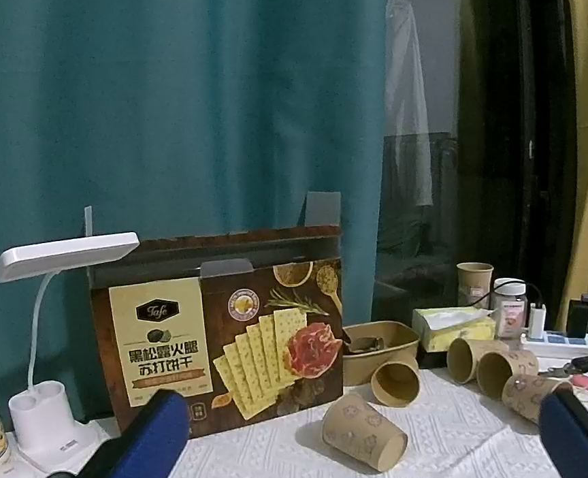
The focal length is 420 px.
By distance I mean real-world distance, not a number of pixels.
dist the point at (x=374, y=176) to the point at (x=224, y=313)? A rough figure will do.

I'd say 13 inches.

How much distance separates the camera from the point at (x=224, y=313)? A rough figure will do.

Its depth is about 20 inches.

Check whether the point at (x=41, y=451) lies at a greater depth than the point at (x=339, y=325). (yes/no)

no

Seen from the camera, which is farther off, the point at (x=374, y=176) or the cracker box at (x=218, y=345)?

The point at (x=374, y=176) lies farther out.

